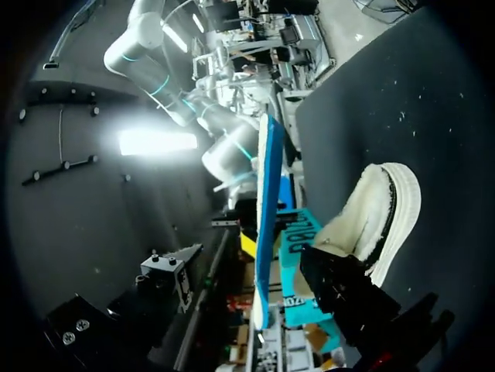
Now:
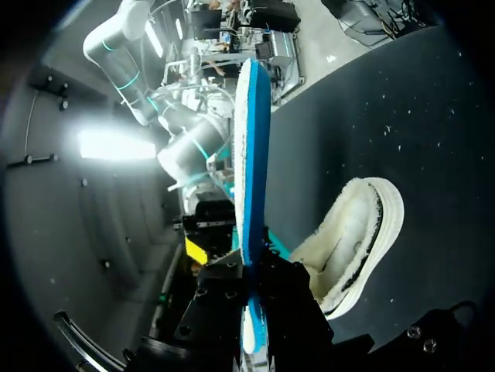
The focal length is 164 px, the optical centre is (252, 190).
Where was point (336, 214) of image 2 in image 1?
[357, 197]
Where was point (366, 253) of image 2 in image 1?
[382, 236]
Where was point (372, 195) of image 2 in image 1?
[385, 180]
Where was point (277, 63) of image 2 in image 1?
[305, 47]
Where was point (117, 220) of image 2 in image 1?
[163, 210]
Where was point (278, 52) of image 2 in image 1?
[304, 35]
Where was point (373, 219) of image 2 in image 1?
[386, 204]
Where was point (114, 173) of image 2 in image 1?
[158, 166]
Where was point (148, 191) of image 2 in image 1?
[192, 180]
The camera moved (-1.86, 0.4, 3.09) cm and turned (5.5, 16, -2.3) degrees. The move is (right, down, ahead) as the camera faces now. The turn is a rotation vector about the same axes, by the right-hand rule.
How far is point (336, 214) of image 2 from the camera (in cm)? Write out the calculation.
Match in image 1: (357, 197)
Lens distortion: too large to triangulate
Depth ≈ 17.0 cm
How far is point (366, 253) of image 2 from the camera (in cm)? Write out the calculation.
Match in image 1: (382, 236)
Lens distortion: too large to triangulate
Depth ≈ 11.9 cm
